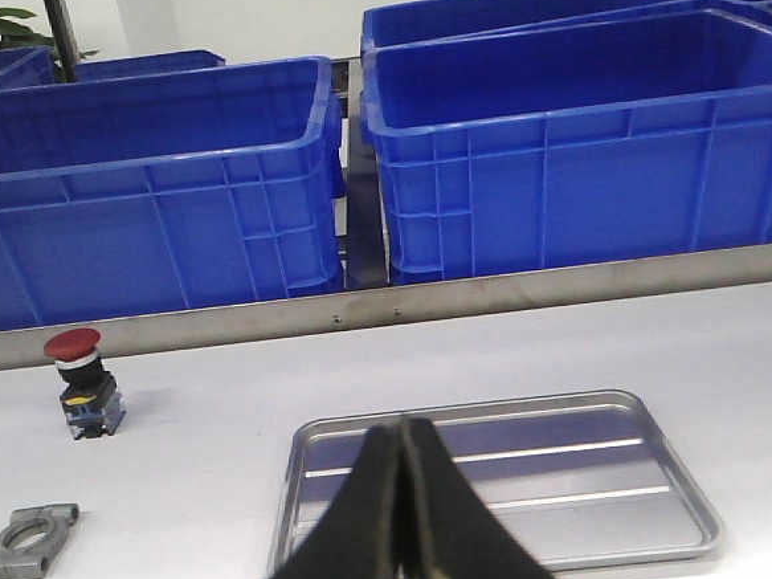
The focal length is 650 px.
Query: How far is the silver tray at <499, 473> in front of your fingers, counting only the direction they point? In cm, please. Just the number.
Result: 24.1
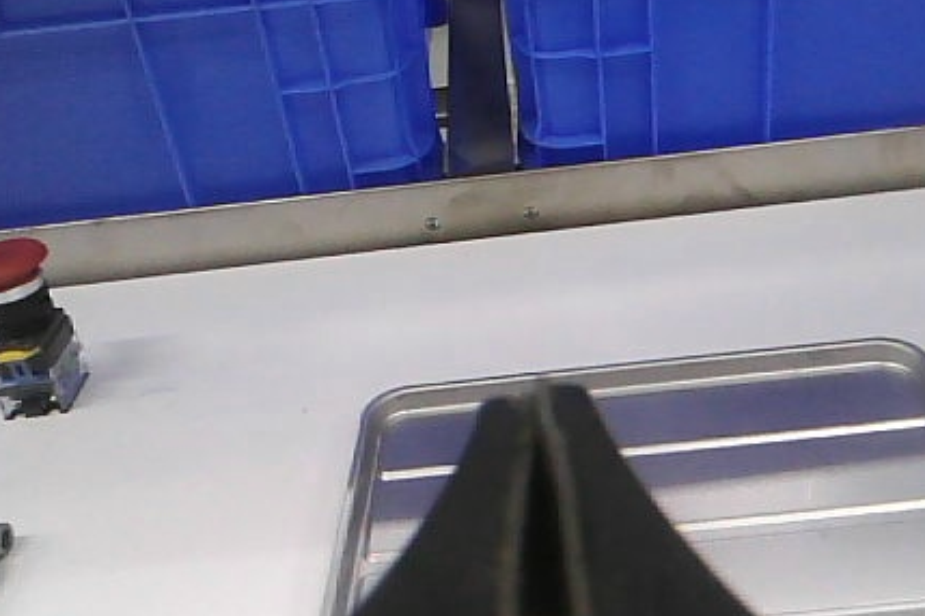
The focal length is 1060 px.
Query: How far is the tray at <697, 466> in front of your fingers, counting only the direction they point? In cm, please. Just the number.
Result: 24.6
